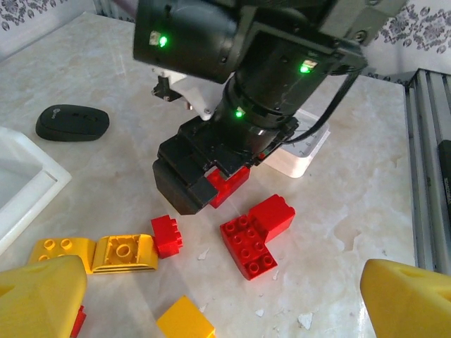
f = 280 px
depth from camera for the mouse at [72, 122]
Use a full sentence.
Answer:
Along the camera's viewing axis, the mouse at [72, 122] is 37.3 cm out.
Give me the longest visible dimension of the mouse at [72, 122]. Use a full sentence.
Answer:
The span of the mouse at [72, 122] along its longest direction is 9.2 cm.
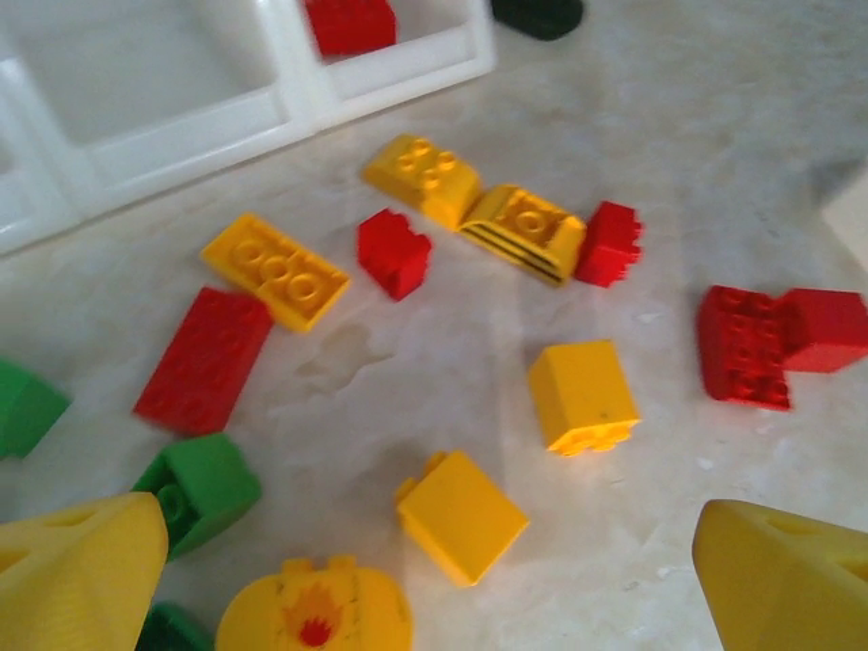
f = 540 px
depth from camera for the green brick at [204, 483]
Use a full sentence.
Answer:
Along the camera's viewing axis, the green brick at [204, 483] is 19.4 cm out.
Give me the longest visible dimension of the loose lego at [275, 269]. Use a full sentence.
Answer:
The span of the loose lego at [275, 269] along its longest direction is 6.2 cm.
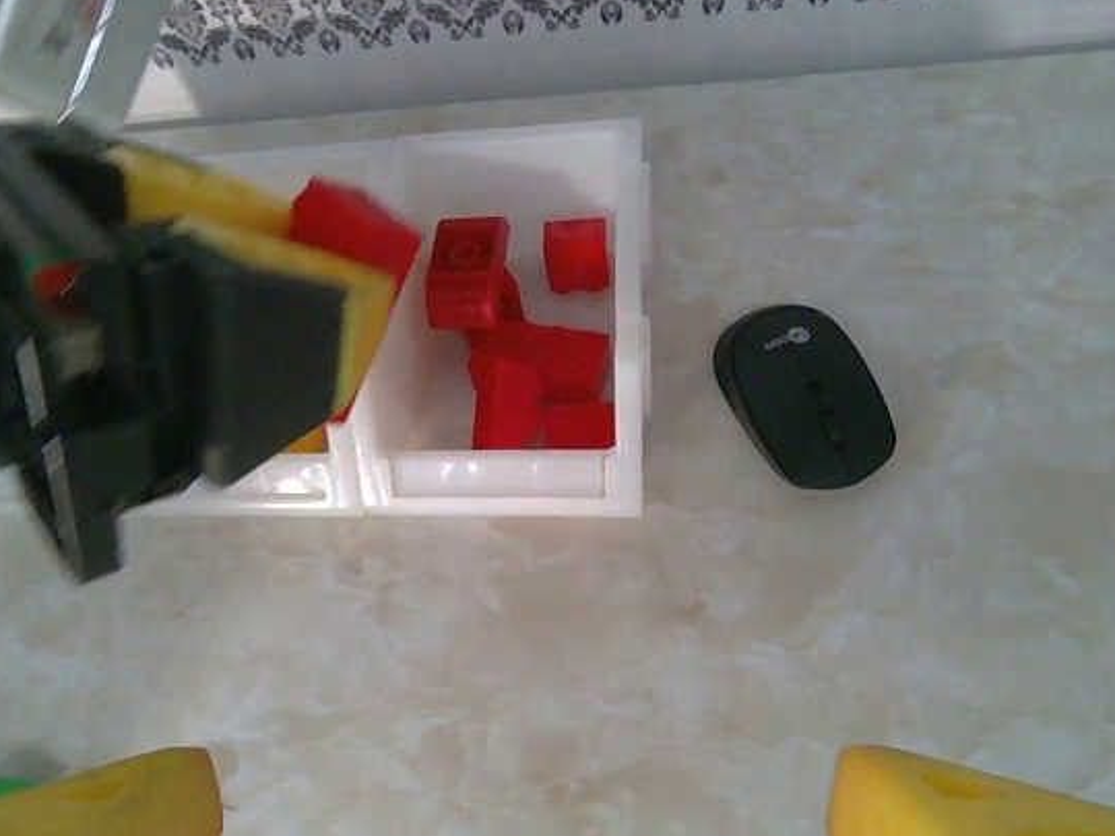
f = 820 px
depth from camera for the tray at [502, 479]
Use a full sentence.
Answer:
Along the camera's viewing axis, the tray at [502, 479] is 34.0 cm out.
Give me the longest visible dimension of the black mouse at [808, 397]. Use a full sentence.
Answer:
The span of the black mouse at [808, 397] along its longest direction is 9.0 cm.
